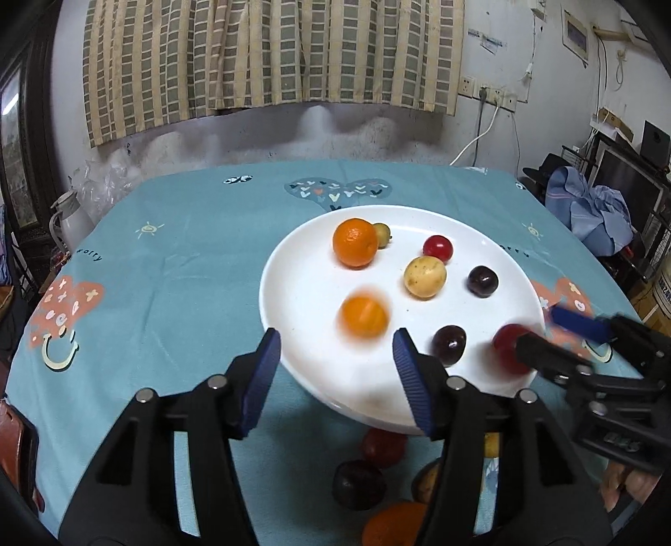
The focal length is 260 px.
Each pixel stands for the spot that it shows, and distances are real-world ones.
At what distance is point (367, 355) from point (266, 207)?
0.811 feet

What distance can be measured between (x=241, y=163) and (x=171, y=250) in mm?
759

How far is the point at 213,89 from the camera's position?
0.56m

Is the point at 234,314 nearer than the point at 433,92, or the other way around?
the point at 234,314

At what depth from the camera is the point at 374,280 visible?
247 mm

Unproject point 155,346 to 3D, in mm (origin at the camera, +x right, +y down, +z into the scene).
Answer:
(-155, 69, 176)

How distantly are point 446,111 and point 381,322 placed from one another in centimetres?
85.8

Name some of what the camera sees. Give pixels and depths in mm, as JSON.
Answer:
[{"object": "blurred red plum", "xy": [510, 347], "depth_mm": 144}, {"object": "white plate", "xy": [302, 294], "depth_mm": 225}, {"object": "blurred small orange", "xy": [364, 317], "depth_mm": 176}, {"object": "dark plum", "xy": [359, 483], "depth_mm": 99}, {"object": "yellow fruit", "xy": [425, 276], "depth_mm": 212}]

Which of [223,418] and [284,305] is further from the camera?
[284,305]

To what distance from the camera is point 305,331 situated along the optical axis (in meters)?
0.20

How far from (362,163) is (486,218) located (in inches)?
10.17

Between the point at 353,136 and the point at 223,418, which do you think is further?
the point at 353,136

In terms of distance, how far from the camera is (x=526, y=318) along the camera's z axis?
0.613 feet

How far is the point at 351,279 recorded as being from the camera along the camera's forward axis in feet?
0.81

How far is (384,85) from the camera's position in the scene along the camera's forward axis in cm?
71.2

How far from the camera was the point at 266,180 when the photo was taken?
41.5cm

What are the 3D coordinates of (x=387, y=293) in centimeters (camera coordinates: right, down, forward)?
(4.8, 2.4, 23.5)

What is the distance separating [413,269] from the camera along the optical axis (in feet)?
0.71
